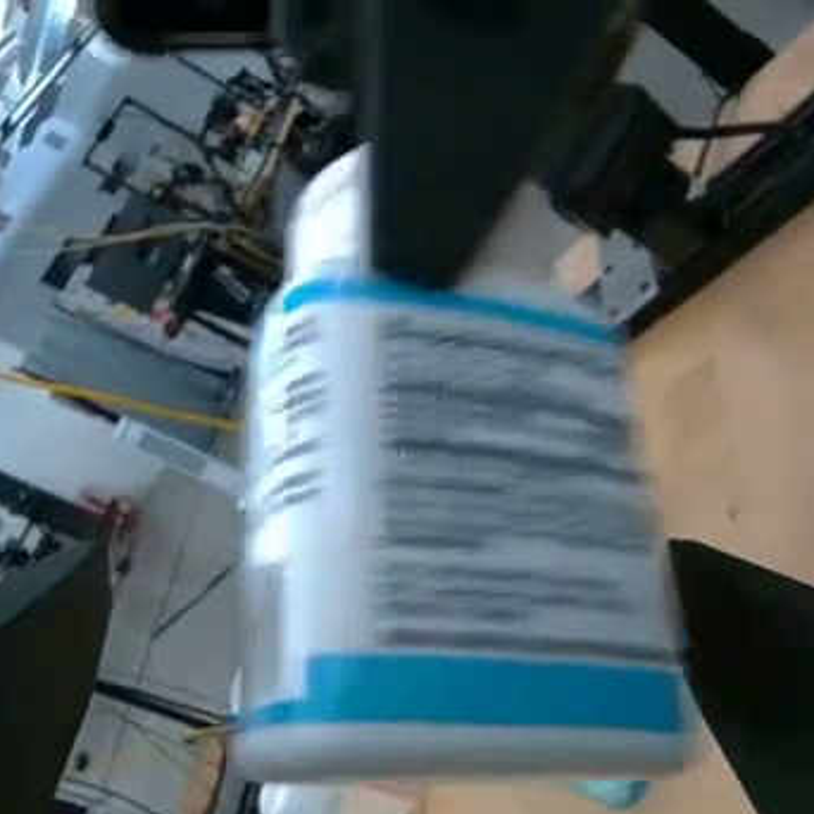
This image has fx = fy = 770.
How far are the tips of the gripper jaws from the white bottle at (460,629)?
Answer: Roughly 2.6 cm
